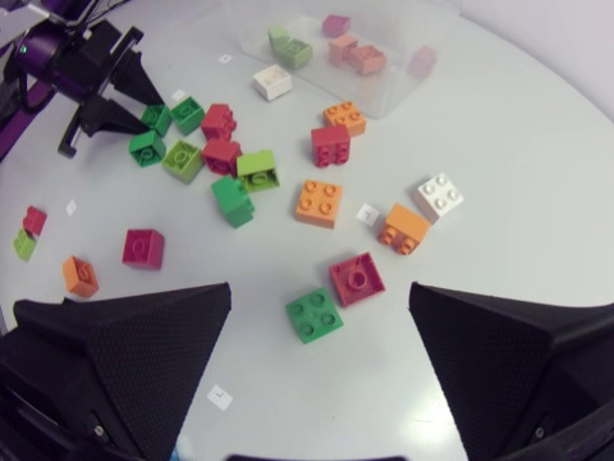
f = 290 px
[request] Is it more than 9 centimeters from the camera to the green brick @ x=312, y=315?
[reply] yes
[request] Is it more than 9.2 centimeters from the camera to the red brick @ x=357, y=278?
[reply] yes
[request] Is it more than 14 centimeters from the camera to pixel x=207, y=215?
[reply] yes
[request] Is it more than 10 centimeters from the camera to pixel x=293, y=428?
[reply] yes
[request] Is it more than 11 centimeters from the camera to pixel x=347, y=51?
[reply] yes
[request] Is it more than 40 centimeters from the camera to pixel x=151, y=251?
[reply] no
